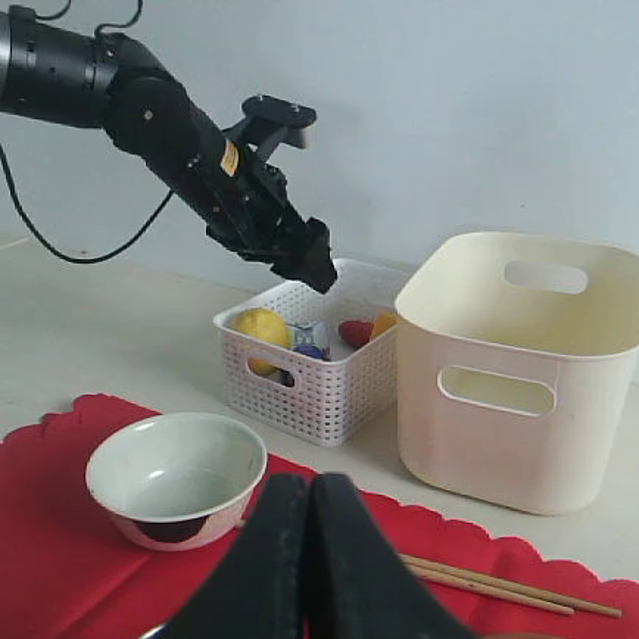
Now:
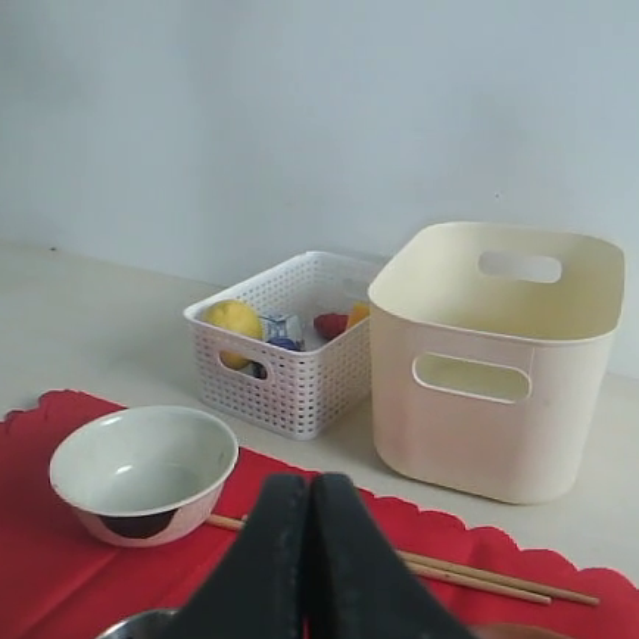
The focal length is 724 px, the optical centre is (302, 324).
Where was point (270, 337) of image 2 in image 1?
[297, 345]
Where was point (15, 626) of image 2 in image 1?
[54, 625]
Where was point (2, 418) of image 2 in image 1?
[38, 421]
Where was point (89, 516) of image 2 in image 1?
[123, 520]
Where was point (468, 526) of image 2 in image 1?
[492, 536]
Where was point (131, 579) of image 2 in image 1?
[164, 582]
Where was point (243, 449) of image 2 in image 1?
[271, 456]
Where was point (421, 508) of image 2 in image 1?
[446, 517]
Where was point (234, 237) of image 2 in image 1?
hidden
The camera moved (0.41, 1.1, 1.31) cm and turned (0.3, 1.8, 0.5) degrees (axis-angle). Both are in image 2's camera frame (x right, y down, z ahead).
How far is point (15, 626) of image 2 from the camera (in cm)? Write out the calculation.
Same point in image 1: (54, 625)
Lens distortion: small
With the camera's turn undone = (54, 625) rotated by (-0.3, -1.8, -0.5) degrees = (30, 635)
Parallax in x = 30 - 15 = 15 px
Pixels from centre = 30 - 302 = -272 px
Depth = (focal length * move right - pixels from centre * move ahead) / parallax = (724 * 0.41 - (-272) * 1.31) / 15 = (296.84 - (-356.32)) / 15 = 653.16 / 15 = 43.5 cm
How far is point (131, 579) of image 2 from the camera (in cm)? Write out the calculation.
Same point in image 1: (164, 582)
Lens distortion: small
With the camera's turn undone = (164, 582) rotated by (-0.3, -1.8, -0.5) degrees = (142, 589)
Parallax in x = 142 - 131 = 11 px
Pixels from centre = 142 - 302 = -160 px
Depth = (focal length * move right - pixels from centre * move ahead) / parallax = (724 * 0.41 - (-160) * 1.31) / 11 = (296.84 - (-209.6)) / 11 = 506.44 / 11 = 46.0 cm
